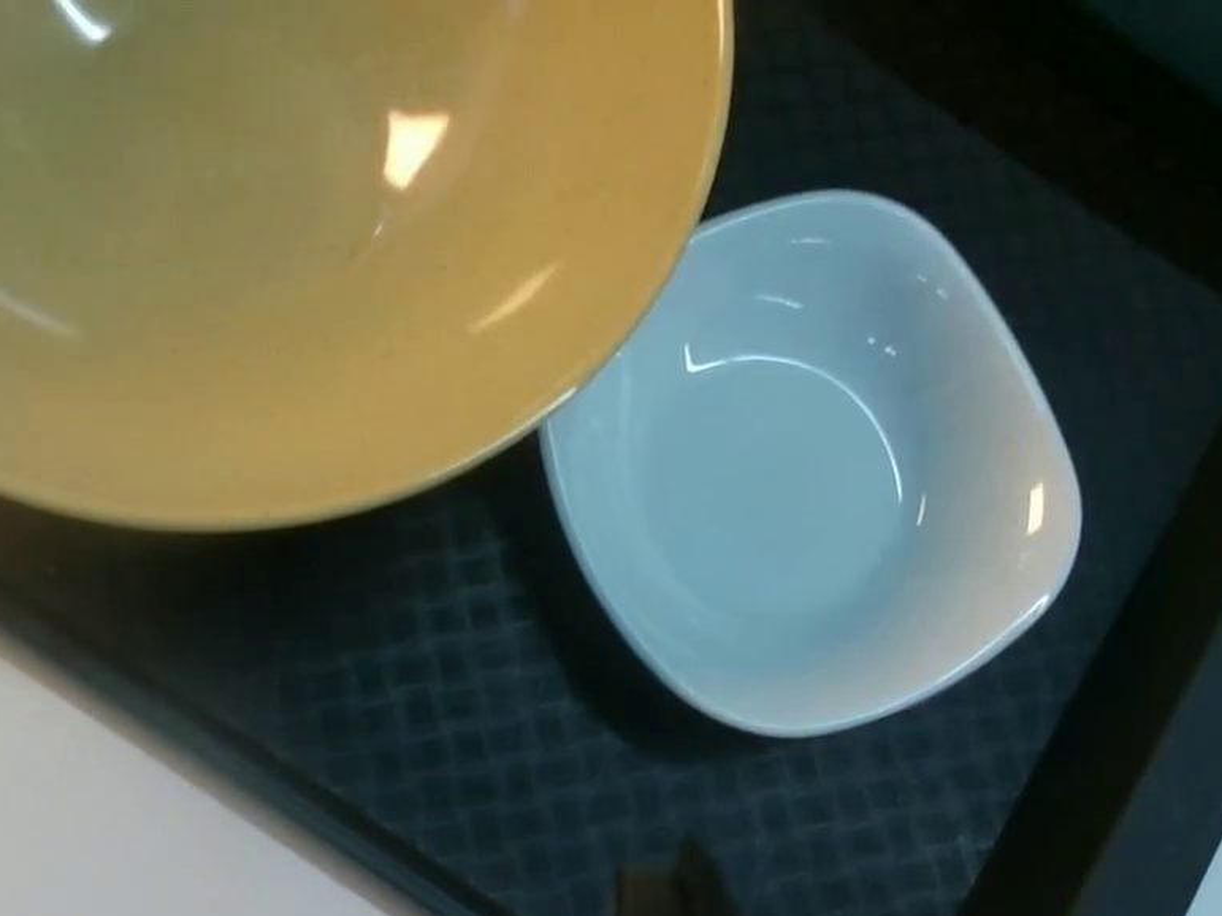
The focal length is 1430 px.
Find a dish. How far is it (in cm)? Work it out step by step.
Location: (813, 480)
Endpoints: (594, 588), (1016, 346)
Apparent span = √((1016 - 594)² + (588 - 346)²) = 486 px
Real span ≈ 13.1 cm
Distance = focal length · real span / apparent span = 1430 · 13.1 / 486 = 38.5 cm
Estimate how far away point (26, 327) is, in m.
0.337
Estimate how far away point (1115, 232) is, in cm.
41.6
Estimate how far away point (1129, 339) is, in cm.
41.0
